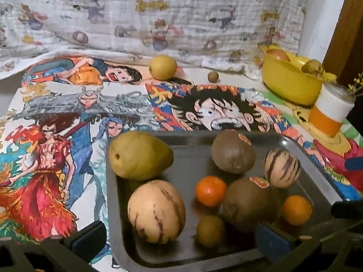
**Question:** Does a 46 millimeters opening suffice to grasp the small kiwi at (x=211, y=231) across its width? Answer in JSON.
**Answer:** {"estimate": true}

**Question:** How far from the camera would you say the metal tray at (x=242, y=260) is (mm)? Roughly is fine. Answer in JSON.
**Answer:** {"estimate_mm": 189}

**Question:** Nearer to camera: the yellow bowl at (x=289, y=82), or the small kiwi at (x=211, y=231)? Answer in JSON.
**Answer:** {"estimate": "small kiwi"}

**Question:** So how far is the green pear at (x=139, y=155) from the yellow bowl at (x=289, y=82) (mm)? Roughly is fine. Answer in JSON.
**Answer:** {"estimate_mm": 422}

